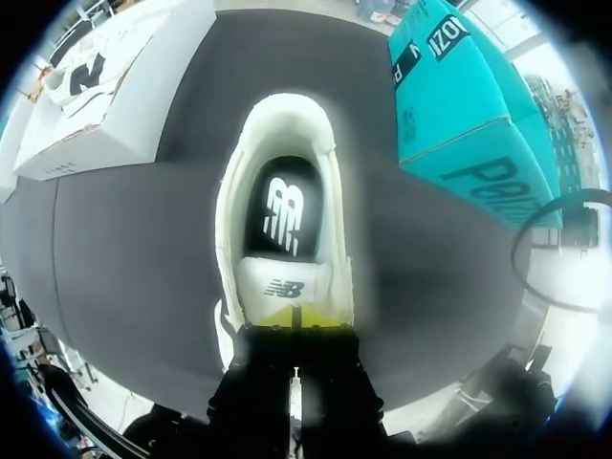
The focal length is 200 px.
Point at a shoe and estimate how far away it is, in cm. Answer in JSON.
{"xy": [277, 222], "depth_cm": 15.3}
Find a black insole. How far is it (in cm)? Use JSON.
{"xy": [285, 203], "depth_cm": 15.2}
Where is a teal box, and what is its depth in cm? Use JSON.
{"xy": [462, 141], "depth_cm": 11.7}
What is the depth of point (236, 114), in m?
0.188
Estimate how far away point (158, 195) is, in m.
0.178
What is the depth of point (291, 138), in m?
0.112
